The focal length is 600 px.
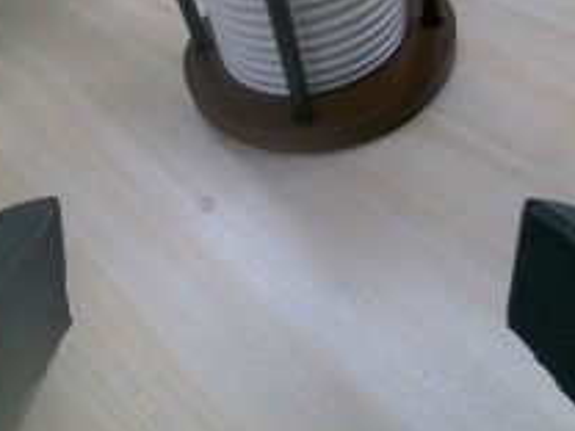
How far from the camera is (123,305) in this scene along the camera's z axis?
0.641 feet

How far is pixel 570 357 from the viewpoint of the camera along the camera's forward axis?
0.282 feet

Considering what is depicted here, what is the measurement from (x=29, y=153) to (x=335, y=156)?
131 mm

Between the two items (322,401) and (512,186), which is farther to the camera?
(512,186)

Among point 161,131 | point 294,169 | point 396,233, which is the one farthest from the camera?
point 161,131

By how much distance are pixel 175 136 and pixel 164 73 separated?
0.040m

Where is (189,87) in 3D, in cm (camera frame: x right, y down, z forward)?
(-3.9, -5.1, 23.4)

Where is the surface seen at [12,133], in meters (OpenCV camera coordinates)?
(-0.122, -0.036, 0.255)

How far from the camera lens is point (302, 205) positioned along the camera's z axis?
0.205m

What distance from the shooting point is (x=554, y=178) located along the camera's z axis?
193 millimetres

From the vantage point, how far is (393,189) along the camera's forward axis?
20.2 centimetres

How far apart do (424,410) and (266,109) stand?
113 millimetres

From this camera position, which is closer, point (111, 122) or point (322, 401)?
point (322, 401)

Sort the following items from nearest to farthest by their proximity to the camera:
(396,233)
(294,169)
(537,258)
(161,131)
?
(537,258) < (396,233) < (294,169) < (161,131)

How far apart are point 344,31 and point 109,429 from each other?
0.472 feet

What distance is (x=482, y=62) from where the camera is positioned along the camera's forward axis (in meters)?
0.227

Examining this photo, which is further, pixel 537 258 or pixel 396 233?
pixel 396 233

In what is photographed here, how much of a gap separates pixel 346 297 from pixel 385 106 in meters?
0.068

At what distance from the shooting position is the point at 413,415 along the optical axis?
0.161 meters

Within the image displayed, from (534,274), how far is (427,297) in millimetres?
88

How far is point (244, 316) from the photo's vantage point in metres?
0.185

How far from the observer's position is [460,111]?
215 mm

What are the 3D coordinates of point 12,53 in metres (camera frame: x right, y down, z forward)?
(-0.140, -0.082, 0.292)
